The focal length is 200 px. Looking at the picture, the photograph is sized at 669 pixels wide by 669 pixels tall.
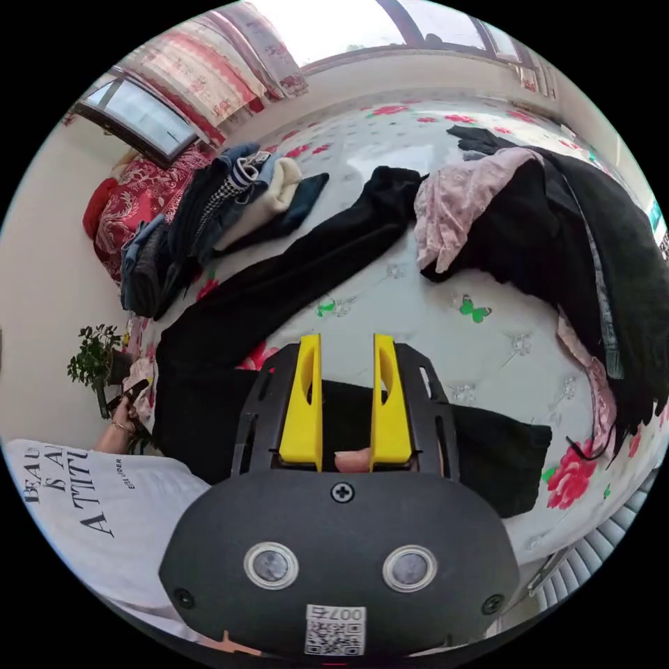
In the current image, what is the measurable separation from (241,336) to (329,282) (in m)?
0.308

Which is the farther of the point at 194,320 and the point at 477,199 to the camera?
the point at 194,320

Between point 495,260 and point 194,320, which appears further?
point 194,320

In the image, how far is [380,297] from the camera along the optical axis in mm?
441

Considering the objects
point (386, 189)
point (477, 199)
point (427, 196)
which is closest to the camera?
point (477, 199)

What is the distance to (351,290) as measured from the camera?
0.476 metres

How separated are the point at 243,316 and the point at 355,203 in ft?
1.614

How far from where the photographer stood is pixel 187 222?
51.1cm

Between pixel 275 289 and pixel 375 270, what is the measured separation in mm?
280

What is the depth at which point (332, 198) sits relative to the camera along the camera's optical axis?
1.992 feet

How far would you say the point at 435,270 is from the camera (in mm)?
372

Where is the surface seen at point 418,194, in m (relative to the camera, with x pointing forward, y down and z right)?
(0.384, -0.367, 0.206)

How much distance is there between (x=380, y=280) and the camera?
452 millimetres

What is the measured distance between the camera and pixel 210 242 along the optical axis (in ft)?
2.115

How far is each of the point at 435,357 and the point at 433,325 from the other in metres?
0.068

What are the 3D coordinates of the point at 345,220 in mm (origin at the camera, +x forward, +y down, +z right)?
(464, -322, 26)

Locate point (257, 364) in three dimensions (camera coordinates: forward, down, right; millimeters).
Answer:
(528, 65, -223)

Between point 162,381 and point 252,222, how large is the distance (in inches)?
28.61

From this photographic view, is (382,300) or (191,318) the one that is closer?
(382,300)

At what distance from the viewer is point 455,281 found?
0.382 metres

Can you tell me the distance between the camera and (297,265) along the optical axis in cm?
51.4

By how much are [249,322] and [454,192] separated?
618mm

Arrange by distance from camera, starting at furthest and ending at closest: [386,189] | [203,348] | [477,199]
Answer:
[203,348], [386,189], [477,199]
